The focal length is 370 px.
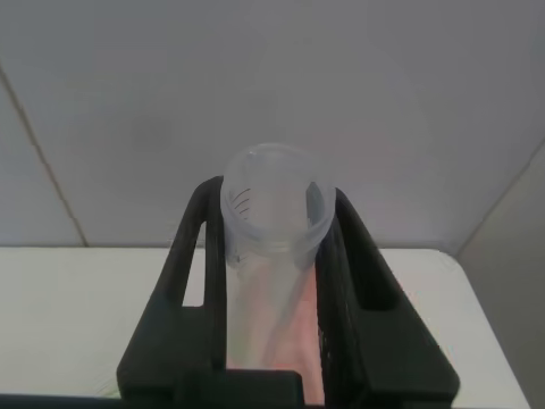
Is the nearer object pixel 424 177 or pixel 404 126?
pixel 404 126

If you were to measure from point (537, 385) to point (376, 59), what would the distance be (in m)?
0.354

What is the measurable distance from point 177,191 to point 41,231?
15.4 cm

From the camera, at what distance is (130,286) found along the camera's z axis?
1.112ft

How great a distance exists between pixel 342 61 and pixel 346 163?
0.091 m

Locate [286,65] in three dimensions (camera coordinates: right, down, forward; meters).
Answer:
(0.009, -0.090, 0.243)

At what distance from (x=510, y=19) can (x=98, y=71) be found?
25.7 centimetres

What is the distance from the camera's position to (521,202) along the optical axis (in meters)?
0.358

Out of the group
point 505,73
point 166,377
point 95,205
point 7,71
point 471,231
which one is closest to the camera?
point 166,377

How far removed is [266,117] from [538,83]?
18.9 centimetres

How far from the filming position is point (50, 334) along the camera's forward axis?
301mm

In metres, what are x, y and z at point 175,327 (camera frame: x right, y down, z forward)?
(-0.020, 0.025, 0.072)

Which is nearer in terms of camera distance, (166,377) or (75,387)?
(166,377)

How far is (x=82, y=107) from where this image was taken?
25.0cm

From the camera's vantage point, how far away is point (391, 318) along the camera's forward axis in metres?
0.079

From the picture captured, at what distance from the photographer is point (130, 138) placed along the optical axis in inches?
10.76

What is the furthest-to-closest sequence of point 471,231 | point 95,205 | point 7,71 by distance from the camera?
point 471,231 → point 95,205 → point 7,71

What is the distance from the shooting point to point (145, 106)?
254mm

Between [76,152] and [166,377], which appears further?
[76,152]

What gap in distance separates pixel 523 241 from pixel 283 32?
30.8 cm

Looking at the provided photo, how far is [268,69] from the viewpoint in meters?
0.243

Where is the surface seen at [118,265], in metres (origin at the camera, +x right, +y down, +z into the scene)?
(-0.153, 0.060, 0.353)

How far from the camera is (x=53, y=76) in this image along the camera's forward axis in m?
0.231
